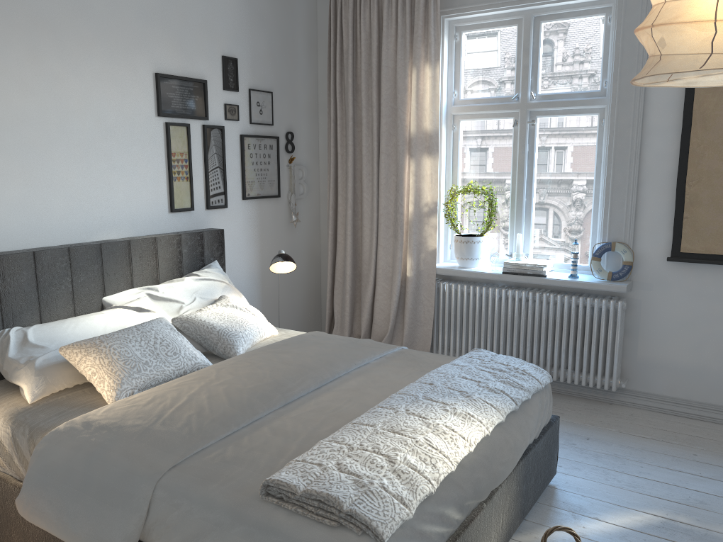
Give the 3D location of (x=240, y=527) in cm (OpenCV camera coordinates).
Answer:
(-31, 66, 161)

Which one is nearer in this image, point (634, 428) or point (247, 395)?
point (247, 395)

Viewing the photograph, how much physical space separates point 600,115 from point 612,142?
22 cm

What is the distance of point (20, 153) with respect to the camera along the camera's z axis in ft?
9.42

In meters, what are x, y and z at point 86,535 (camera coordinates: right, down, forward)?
(-0.80, 0.77, 1.81)

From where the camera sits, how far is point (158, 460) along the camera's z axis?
6.21 ft

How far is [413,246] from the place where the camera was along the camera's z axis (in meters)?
4.12

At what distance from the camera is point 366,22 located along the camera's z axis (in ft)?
13.6

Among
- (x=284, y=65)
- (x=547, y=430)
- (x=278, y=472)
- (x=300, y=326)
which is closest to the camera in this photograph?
(x=278, y=472)

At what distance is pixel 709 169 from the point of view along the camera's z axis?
3.35 meters

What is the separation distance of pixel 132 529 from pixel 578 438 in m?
2.35

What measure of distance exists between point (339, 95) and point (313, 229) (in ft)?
3.37

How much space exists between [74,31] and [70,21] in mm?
46

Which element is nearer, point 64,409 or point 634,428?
point 64,409

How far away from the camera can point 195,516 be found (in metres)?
1.70

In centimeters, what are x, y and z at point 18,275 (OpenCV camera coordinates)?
(-150, 2, 274)

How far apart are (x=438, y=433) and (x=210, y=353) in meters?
1.44

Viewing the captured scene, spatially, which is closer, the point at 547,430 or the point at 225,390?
the point at 225,390

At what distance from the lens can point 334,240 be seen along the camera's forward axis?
4479 mm

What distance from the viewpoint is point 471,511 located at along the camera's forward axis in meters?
2.00

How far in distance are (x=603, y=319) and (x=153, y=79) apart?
9.43 feet

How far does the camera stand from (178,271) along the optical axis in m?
3.49

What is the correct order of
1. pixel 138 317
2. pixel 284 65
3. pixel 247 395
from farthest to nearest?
pixel 284 65, pixel 138 317, pixel 247 395
